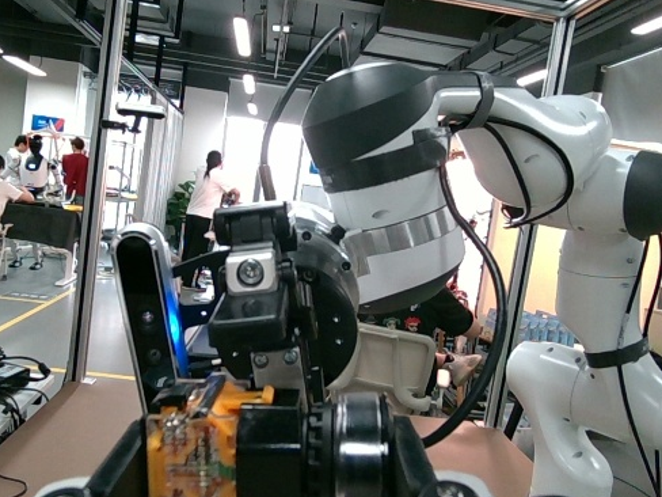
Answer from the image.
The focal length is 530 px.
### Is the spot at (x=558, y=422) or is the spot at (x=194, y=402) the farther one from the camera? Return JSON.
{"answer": "spot at (x=558, y=422)"}

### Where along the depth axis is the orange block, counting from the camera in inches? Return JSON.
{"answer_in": 5.3}

